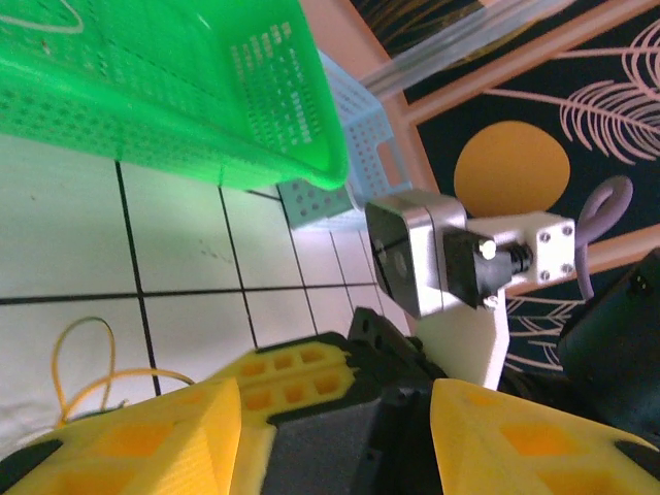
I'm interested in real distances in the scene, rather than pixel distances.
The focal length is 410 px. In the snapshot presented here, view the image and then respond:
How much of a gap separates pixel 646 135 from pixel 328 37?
1.652 feet

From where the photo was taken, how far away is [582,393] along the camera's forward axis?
165 millimetres

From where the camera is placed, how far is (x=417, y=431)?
0.145m

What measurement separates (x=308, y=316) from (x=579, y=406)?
0.282 m

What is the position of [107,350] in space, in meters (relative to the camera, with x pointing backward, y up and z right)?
(-0.227, -0.056, -0.123)

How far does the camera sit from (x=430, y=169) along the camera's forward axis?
74.8 cm

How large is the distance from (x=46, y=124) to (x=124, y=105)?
64 millimetres

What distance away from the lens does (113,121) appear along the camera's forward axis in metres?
0.199

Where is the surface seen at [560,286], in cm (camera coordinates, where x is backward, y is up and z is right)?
(-63.9, -5.7, 36.7)

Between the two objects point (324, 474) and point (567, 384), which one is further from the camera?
point (567, 384)

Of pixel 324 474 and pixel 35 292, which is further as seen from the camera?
pixel 35 292

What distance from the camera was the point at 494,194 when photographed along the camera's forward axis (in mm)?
694

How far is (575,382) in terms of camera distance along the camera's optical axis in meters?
0.168

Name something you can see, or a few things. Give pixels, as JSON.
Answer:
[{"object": "yellow wire", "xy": [78, 361]}]

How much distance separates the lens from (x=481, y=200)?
0.704m

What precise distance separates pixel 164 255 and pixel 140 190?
0.160 feet

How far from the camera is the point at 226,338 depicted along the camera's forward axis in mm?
308

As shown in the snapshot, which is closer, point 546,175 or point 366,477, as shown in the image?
point 366,477
